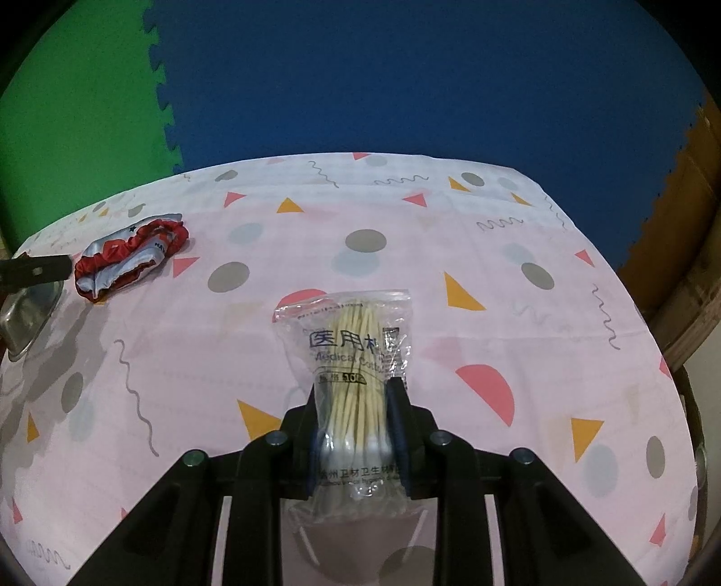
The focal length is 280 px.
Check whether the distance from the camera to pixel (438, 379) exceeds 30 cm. no
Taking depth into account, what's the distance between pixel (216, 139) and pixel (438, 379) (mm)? A straight line from pixel (216, 139) to pixel (438, 379) would be 414 mm long.
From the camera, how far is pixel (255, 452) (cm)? Looking through the camera, pixel (255, 452) is about 6.7 cm away.
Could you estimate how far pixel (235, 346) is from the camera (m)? In this image, the depth of pixel (235, 346) is roughly 0.142 m.
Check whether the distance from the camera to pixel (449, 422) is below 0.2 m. yes
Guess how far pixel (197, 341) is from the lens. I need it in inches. In this image, the depth of pixel (197, 341) is roughly 5.6 in.
